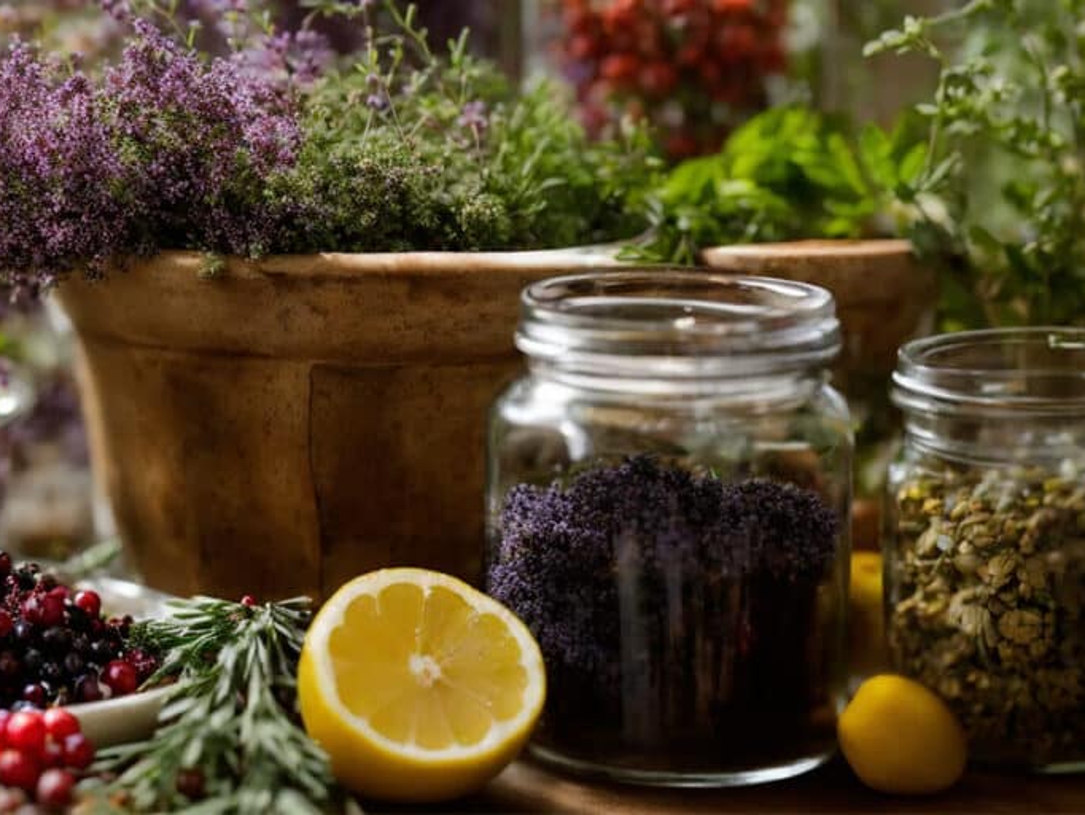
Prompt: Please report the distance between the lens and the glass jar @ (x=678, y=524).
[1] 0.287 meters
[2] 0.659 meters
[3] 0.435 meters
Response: [2]

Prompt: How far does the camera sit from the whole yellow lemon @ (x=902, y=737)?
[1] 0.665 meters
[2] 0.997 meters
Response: [1]

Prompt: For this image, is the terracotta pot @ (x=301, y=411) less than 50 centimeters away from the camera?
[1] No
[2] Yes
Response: [1]

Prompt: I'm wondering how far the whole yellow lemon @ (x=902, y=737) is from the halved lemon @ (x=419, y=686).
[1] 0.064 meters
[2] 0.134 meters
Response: [2]

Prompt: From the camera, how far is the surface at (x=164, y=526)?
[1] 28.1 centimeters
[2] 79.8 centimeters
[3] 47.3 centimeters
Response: [2]

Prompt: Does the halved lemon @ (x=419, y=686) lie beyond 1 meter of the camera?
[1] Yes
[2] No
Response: [2]

